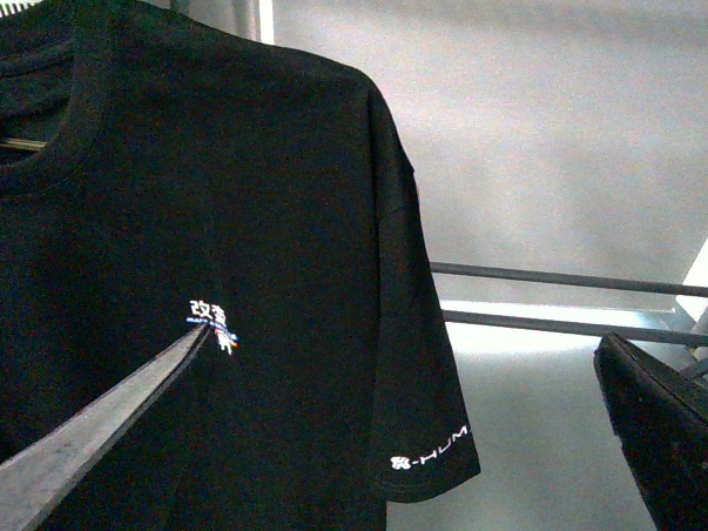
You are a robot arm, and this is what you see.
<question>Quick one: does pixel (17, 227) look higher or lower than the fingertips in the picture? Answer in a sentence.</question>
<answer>In the picture, pixel (17, 227) appears higher than the fingertips.</answer>
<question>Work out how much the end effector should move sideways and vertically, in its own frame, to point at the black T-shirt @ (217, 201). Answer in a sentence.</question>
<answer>Shift 9.2cm to the left and 4.3cm down.</answer>
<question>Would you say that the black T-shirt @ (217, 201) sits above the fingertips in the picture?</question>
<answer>Yes.</answer>
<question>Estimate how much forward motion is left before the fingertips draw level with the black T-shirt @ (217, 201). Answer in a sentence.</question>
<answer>The black T-shirt @ (217, 201) is 17.4cm ahead.</answer>
